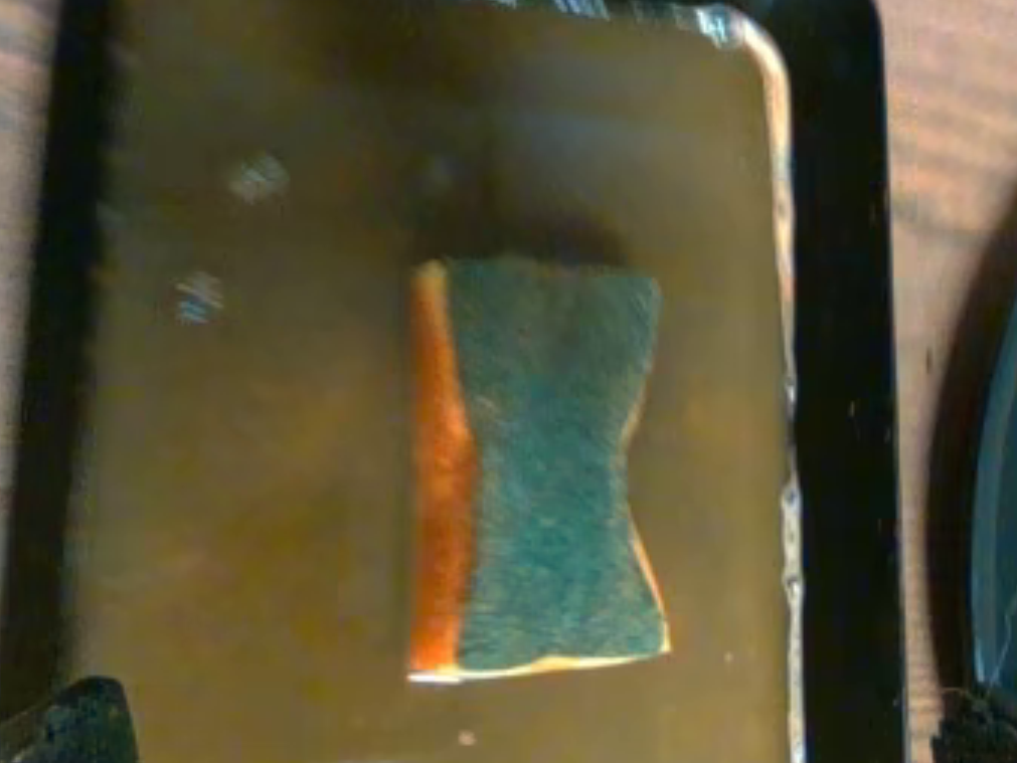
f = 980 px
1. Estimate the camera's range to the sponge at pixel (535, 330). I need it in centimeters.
Roughly 21.5 cm.
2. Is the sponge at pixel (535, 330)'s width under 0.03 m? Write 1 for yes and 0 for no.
0
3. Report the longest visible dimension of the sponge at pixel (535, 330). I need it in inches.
Maybe 3.5 in.
